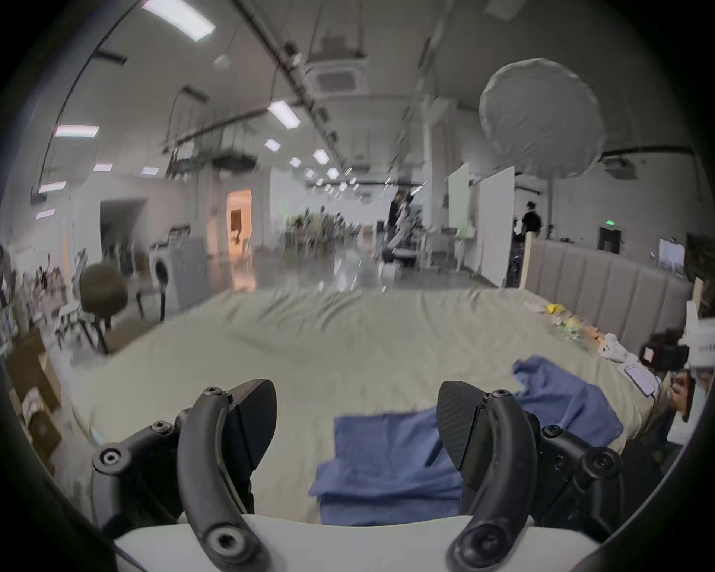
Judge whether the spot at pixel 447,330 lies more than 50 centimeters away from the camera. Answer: yes
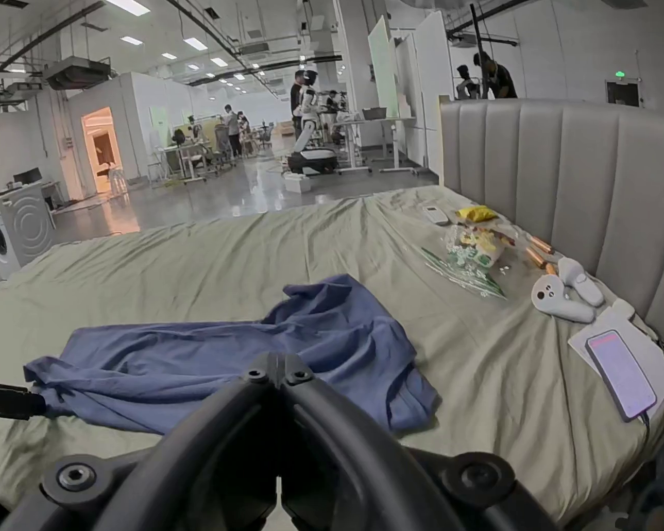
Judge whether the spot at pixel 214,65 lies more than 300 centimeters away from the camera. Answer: yes
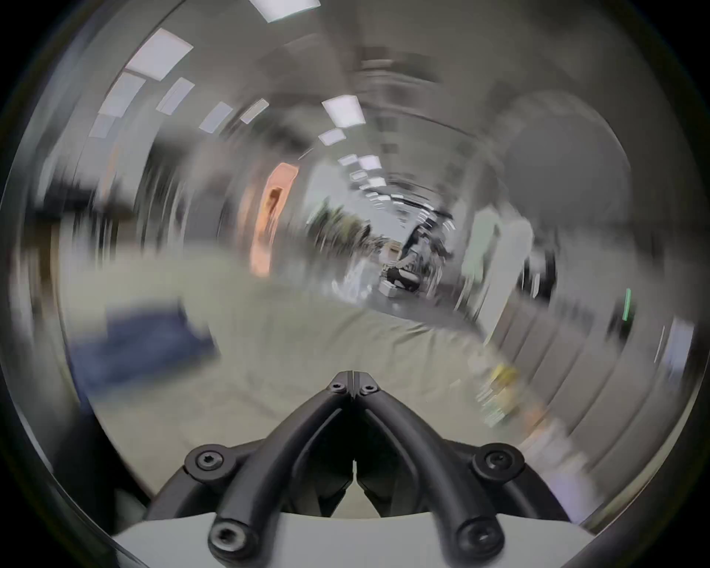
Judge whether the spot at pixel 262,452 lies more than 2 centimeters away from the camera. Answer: yes
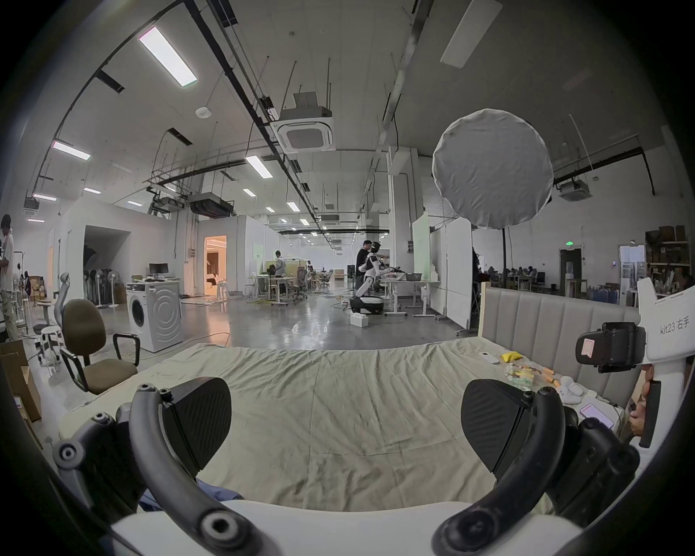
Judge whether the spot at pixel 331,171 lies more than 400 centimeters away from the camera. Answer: yes
